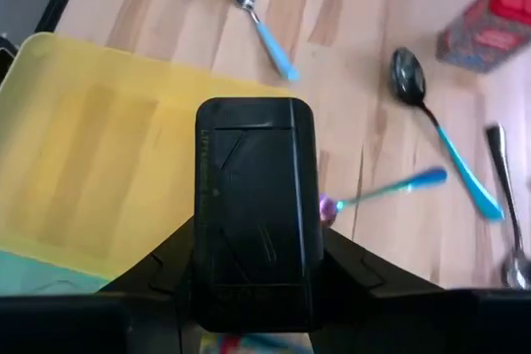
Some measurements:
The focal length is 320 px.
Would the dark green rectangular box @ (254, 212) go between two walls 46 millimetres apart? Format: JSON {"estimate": true}
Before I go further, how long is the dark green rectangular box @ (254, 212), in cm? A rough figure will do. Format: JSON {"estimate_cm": 6}
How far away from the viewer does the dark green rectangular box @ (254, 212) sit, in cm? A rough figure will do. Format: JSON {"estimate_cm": 8}
